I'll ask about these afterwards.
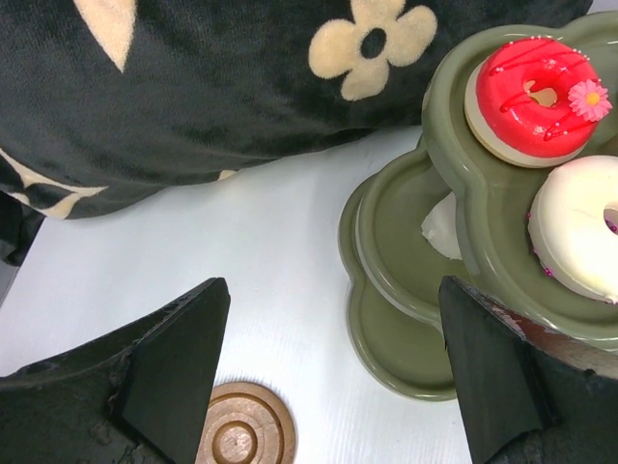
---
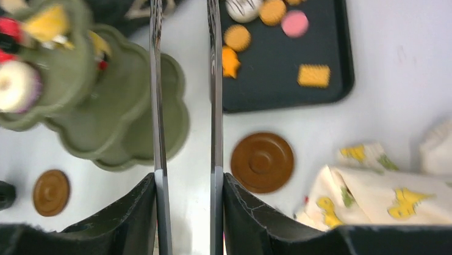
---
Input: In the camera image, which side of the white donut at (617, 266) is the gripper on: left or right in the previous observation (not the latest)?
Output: left
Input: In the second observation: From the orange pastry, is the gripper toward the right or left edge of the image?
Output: left
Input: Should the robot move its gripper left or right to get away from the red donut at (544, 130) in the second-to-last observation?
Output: left
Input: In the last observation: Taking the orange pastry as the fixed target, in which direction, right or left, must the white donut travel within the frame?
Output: right
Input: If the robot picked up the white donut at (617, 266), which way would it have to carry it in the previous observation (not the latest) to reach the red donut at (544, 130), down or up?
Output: up
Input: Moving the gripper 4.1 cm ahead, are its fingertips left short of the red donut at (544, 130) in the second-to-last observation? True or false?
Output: True
